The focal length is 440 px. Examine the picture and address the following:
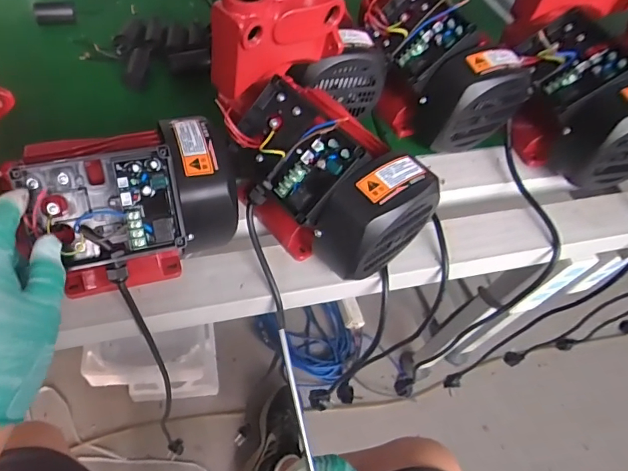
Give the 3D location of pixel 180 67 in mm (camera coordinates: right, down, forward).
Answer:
(-188, -229, 602)

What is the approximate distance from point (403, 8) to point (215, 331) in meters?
0.824

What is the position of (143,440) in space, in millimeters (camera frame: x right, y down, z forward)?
(-419, 500, 976)

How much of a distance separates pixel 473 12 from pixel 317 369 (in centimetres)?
85.2

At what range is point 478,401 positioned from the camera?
116.9 centimetres

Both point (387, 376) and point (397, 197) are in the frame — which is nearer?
point (397, 197)

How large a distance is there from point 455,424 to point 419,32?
94.2 cm

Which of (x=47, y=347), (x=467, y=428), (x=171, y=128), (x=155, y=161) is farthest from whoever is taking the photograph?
(x=467, y=428)

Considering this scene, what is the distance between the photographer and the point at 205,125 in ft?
1.324

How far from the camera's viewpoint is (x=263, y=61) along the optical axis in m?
0.429

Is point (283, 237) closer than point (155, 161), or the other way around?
point (155, 161)

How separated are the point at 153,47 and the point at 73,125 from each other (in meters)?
0.176

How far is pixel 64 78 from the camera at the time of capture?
578 mm

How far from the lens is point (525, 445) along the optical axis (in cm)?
116.0

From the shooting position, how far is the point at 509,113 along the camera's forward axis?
2.073 ft

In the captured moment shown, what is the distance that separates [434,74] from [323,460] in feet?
1.477

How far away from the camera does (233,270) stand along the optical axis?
1.506ft

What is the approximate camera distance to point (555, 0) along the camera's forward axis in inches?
25.06

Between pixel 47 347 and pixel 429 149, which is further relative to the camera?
pixel 429 149

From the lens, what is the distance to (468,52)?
56.3cm

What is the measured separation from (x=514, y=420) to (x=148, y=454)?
2.996ft

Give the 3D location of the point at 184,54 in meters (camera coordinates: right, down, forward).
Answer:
(-0.185, -0.249, 0.610)

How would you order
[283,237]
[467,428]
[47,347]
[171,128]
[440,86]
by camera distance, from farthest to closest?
[467,428]
[440,86]
[283,237]
[171,128]
[47,347]
